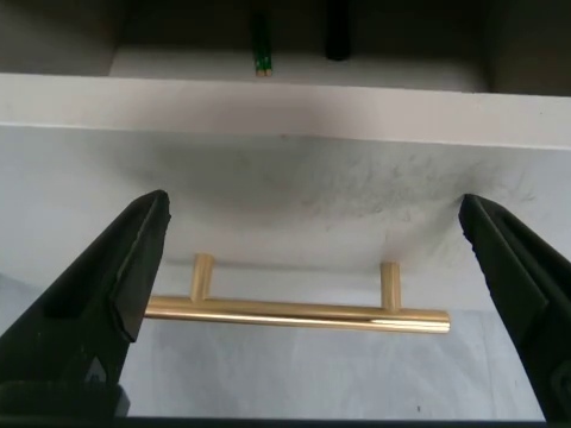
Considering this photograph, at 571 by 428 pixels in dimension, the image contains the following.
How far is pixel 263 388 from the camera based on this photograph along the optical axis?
1.952ft

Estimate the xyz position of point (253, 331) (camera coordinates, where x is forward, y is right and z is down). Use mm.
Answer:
(626, -51, 189)

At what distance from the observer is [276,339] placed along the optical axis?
0.619 metres

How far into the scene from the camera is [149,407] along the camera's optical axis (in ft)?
1.927

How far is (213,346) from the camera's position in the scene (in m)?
0.623

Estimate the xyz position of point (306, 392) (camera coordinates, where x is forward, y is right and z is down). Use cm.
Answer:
(58.9, 3.1, 27.3)

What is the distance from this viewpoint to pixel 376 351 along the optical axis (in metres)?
0.606

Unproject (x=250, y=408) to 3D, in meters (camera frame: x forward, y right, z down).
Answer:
(0.584, -0.053, 0.294)

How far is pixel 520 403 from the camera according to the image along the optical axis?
572 millimetres

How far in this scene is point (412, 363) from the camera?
0.598 metres

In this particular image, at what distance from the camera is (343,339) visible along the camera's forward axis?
0.613 metres

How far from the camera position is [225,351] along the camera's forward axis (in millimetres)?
618
